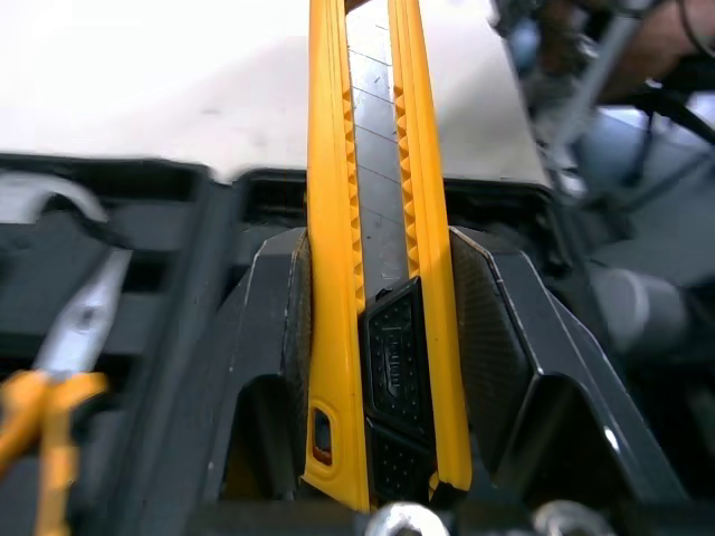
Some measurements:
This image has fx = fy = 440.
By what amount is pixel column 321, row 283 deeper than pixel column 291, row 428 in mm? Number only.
22

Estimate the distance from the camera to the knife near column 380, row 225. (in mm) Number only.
88

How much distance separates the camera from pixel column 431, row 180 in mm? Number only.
89

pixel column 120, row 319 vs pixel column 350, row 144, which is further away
pixel column 120, row 319

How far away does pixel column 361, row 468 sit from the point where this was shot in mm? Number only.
78

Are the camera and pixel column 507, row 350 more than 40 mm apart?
yes

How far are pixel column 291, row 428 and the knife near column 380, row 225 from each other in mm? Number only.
43

